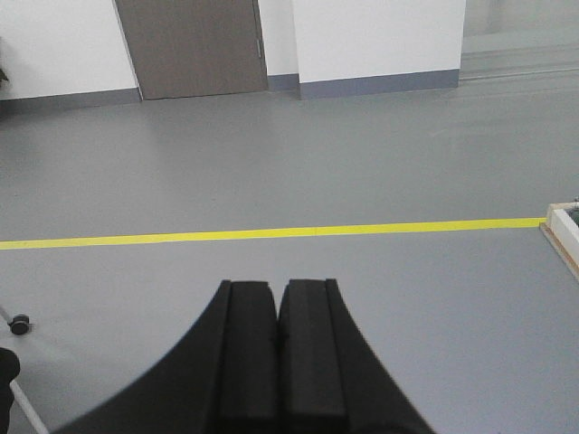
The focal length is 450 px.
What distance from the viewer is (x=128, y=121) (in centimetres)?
287.1

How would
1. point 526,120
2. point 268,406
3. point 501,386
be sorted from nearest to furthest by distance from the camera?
point 268,406
point 501,386
point 526,120

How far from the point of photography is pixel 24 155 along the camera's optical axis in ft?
8.51

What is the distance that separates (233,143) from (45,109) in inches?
69.13

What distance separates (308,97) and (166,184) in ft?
3.82

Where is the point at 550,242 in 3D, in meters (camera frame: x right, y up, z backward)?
(0.856, -0.145, -1.424)

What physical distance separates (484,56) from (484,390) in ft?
7.36

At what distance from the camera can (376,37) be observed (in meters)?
2.59

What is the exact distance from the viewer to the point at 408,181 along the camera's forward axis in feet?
6.04

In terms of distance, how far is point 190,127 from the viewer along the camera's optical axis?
265.9 cm

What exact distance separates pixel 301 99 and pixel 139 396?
9.284 feet

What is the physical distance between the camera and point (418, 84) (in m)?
2.70

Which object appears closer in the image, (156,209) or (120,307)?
(120,307)

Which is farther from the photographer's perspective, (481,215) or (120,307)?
(481,215)

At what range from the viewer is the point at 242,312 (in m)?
0.12

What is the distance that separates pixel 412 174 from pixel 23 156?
84.59 inches

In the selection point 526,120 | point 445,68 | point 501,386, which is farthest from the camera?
point 445,68

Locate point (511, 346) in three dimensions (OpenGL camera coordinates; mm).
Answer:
(575, -371, -1117)

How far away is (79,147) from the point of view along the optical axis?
2592 millimetres

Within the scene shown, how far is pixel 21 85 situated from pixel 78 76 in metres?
0.45

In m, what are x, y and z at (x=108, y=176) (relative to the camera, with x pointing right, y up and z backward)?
(-0.845, 0.099, -2.224)

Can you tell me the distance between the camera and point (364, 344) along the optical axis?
11.5 centimetres

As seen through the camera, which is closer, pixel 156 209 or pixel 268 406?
pixel 268 406
